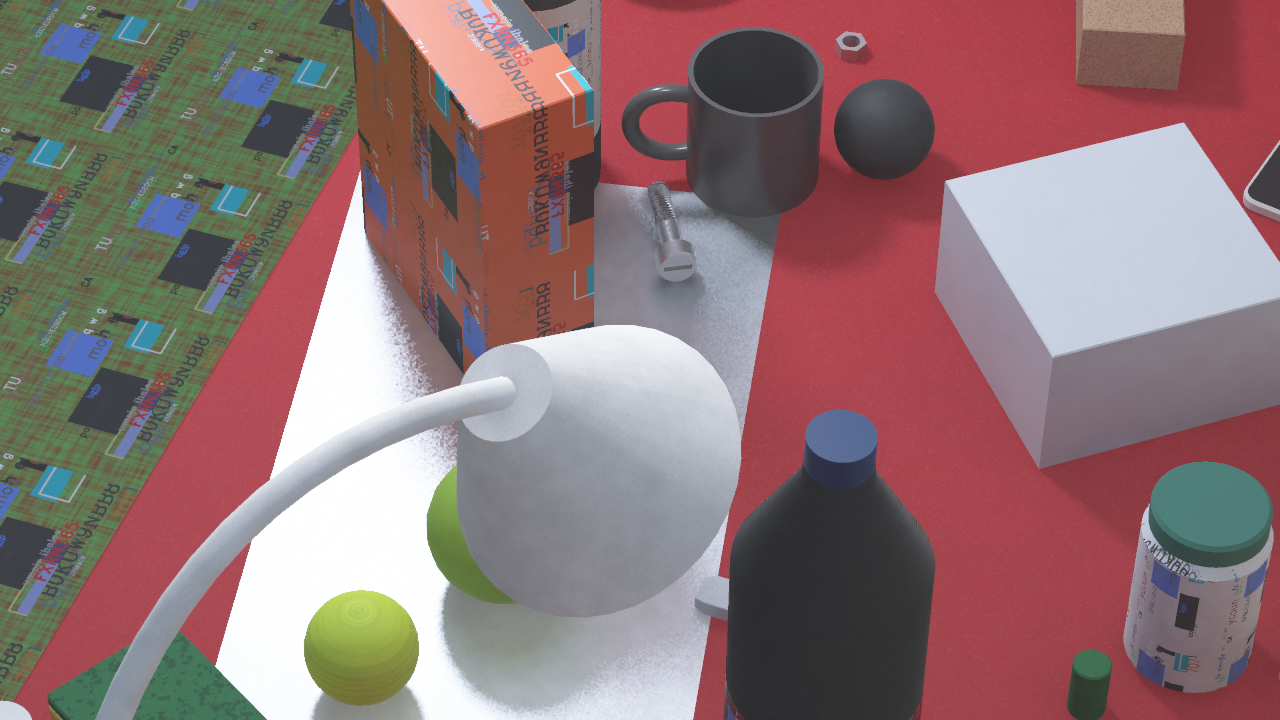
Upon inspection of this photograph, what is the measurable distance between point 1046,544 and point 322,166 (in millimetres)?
1588

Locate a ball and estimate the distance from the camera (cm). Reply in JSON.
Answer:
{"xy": [884, 129], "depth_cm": 204.2}

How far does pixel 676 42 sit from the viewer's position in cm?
216.4

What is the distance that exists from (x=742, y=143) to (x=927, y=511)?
246 millimetres

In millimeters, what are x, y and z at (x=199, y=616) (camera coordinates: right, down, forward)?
(-222, 129, 1854)

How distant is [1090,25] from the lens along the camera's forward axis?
6.927ft

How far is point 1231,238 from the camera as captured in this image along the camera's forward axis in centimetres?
192.9

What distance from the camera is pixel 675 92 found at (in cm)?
203.4

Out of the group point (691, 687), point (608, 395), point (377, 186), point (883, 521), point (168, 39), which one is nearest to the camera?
point (608, 395)

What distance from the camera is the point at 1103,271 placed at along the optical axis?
1911 mm

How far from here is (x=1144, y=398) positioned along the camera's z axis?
1.918m

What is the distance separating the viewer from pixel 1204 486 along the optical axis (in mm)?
1773

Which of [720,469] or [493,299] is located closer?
[720,469]

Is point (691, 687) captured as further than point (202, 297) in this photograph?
No

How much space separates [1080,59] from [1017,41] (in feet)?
0.177

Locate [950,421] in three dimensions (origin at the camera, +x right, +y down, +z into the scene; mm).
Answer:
(165, 33, 1953)

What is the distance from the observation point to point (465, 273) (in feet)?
6.263

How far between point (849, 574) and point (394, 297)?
541mm
